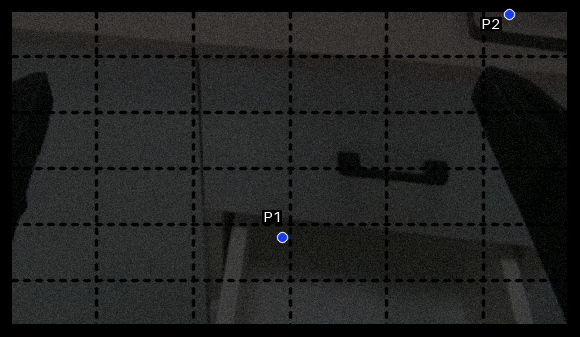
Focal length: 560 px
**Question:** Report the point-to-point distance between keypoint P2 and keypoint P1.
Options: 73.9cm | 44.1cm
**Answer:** 44.1cm

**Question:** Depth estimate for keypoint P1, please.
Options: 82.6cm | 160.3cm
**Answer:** 82.6cm

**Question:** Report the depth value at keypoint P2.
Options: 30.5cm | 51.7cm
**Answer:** 51.7cm

